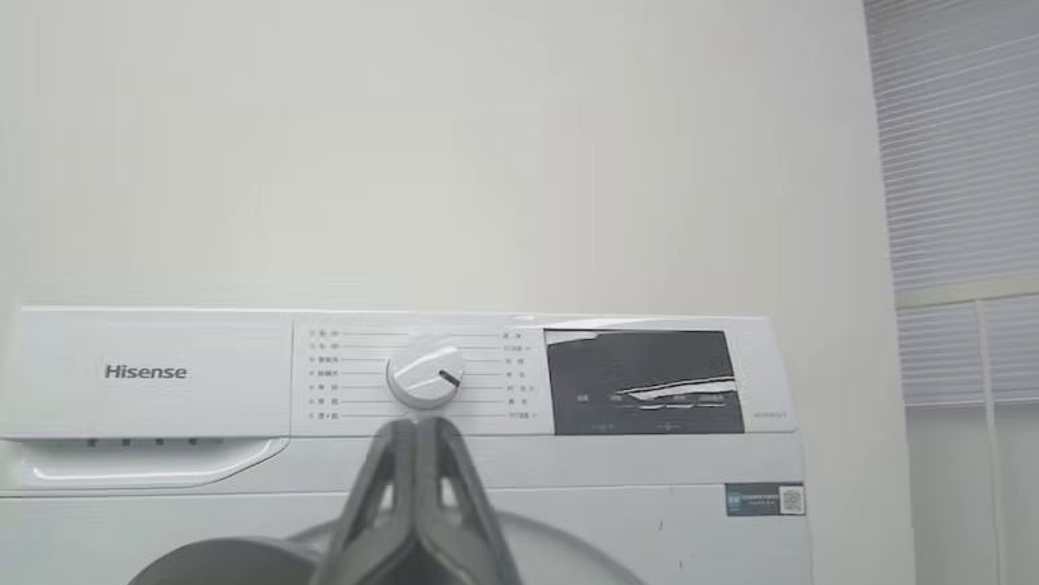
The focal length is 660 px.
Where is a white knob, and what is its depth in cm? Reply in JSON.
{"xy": [425, 371], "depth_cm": 47.5}
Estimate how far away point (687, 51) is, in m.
1.220
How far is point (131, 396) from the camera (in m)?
0.468
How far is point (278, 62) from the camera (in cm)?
109.2
